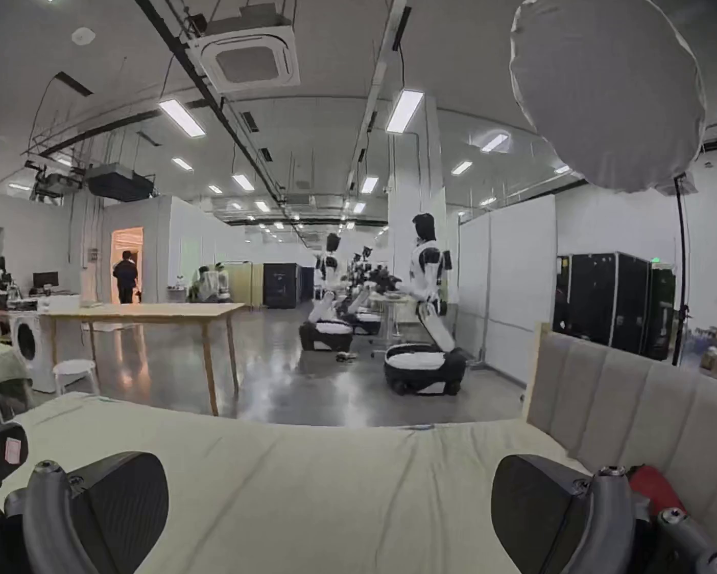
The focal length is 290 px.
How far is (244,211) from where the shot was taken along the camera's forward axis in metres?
7.999

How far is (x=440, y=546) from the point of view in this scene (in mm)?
390

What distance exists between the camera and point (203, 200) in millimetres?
7716

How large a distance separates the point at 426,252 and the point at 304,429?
1783 millimetres

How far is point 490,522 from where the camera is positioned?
1.450 feet

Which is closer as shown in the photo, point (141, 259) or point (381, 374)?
point (381, 374)

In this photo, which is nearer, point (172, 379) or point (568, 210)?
point (172, 379)

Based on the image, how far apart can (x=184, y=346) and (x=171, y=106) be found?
3.557m

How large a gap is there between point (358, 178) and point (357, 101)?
8.671 ft

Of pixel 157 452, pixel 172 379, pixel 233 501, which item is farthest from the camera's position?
pixel 172 379

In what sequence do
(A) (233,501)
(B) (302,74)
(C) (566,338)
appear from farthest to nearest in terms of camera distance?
(B) (302,74) > (C) (566,338) > (A) (233,501)

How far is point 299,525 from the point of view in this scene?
44.1 centimetres

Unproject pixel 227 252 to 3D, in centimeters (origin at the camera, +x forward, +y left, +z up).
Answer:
(776.6, 375.0, 106.9)

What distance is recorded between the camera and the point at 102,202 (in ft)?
18.042

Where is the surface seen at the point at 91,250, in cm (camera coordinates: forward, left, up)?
(523.2, 673.7, 116.3)

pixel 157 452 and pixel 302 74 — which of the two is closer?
pixel 157 452

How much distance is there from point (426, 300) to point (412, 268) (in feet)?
1.147

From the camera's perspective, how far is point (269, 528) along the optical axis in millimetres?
419

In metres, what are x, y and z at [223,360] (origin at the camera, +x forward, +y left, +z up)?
(3.207, 1.656, -0.878)

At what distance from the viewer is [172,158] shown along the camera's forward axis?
7389mm

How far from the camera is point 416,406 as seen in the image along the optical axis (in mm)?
2108

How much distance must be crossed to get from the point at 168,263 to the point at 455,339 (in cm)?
636.8

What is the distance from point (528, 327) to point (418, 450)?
7.209ft
